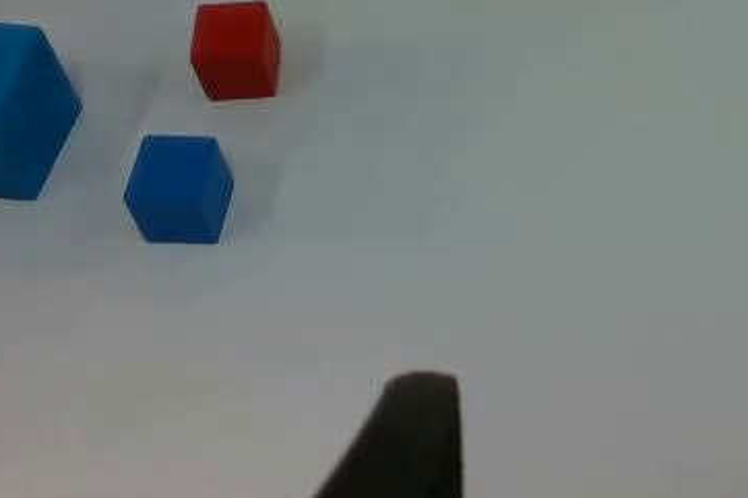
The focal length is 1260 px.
(1) After a quarter turn clockwise of the image, which of the small blue block at (178, 189) or the red block at (234, 44) lies closer to the left edge?
a) the small blue block b) the red block
Solution: a) the small blue block
(2) For someone behind the camera facing the same way, is the small blue block at (178, 189) on their left-hand side?
a) yes b) no
Solution: a) yes
(3) Were the photo reflected across its horizontal midline, where would the red block at (234, 44) end up, left or right?
a) left b) right
Solution: a) left
(4) Which border of the frame, left or right, lies nearest the small blue block at (178, 189)?
a) right b) left
Solution: b) left
